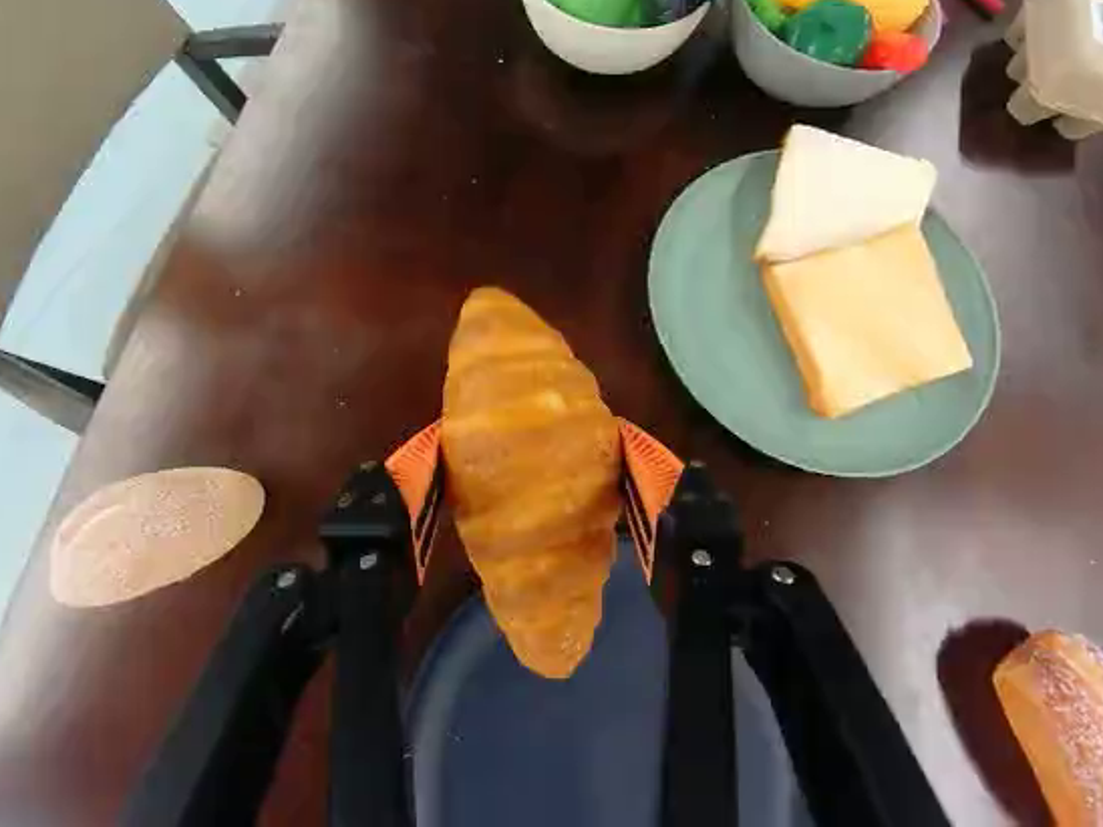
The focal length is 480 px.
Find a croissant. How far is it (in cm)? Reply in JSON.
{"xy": [528, 429], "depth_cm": 15.9}
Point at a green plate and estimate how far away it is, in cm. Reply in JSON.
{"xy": [711, 314], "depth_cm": 35.4}
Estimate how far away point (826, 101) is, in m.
0.394
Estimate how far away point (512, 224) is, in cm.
37.8
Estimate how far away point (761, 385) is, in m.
0.340
